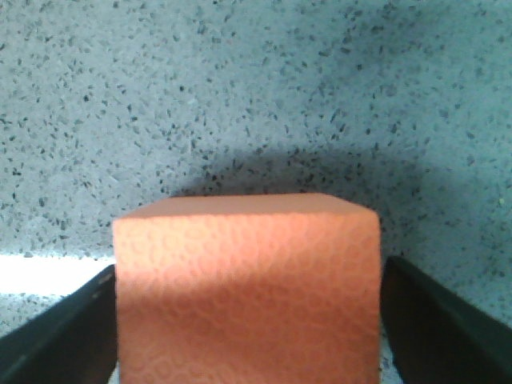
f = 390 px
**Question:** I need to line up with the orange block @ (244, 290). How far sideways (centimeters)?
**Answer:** 0.5 cm left, roughly.

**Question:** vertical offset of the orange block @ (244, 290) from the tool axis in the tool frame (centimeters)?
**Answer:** 1.7 cm up relative to the gripper axis.

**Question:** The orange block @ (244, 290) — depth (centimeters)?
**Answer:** Roughly 8.9 cm.

